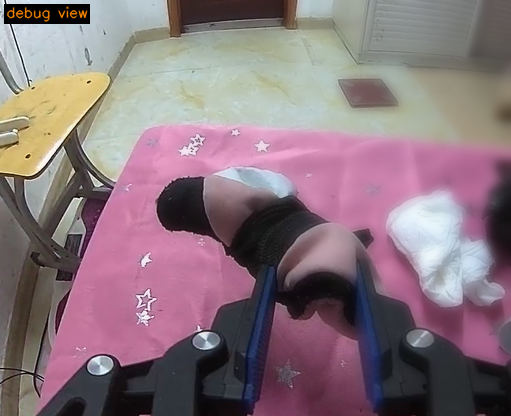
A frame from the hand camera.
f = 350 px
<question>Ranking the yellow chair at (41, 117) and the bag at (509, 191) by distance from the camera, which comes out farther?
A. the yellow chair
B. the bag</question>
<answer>A</answer>
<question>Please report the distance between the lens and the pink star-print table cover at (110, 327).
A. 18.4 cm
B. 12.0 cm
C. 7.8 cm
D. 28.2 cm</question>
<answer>A</answer>
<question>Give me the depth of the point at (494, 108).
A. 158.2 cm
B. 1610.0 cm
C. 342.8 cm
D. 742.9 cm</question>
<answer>A</answer>
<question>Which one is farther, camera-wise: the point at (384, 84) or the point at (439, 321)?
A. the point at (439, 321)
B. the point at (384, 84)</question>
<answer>B</answer>
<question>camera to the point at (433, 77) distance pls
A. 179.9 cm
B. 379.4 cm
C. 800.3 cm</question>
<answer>A</answer>
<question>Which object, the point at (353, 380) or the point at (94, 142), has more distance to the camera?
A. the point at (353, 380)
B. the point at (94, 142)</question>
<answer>B</answer>
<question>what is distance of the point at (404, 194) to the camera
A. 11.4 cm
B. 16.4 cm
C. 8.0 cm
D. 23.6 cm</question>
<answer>D</answer>
